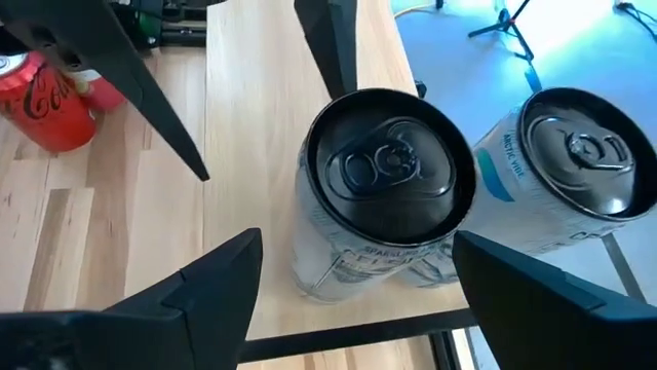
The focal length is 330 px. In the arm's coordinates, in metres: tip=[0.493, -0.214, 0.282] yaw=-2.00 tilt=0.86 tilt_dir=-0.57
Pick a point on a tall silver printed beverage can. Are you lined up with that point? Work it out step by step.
Tall silver printed beverage can: at (567, 159)
Where the gripper would land if lowered vertically: (367, 241)
Error right in the image ≈ 0.066 m
Error up in the image ≈ 0.026 m
Image right, in the arm's axes = (cos(yaw), sin(yaw)) = (cos(-2.00), sin(-2.00)) = (-0.416, -0.909)
Image up, in the arm's axes = (-sin(yaw), cos(yaw)) = (0.909, -0.416)
Move = error right · image right + error up · image up = 0.066 · (-0.416, -0.909) + 0.026 · (0.909, -0.416) = (-0.004, -0.071) m
Target = tip + move = (0.493, -0.214) + (-0.004, -0.071) = (0.489, -0.285) m
Length of the move = √((-0.004)² + (-0.071)²) = 0.071 m
Lined up (within 0.02 m)? 0.071 ≥ 0.02, so no
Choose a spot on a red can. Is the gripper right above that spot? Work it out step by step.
Red can: at (42, 104)
Where the gripper would land if lowered vertically: (367, 241)
Error right in the image ≈ -0.272 m
Error up in the image ≈ 0.185 m
Image right, in the arm's axes = (cos(yaw), sin(yaw)) = (cos(-2.00), sin(-2.00)) = (-0.416, -0.909)
Image up, in the arm's axes = (-sin(yaw), cos(yaw)) = (0.909, -0.416)
Move = error right · image right + error up · image up = -0.272 · (-0.416, -0.909) + 0.185 · (0.909, -0.416) = (0.281, 0.170) m
Target = tip + move = (0.493, -0.214) + (0.281, 0.170) = (0.774, -0.044) m
Length of the move = √(0.281² + 0.170²) = 0.328 m
Lined up (within 0.02 m)? 0.328 ≥ 0.02, so no
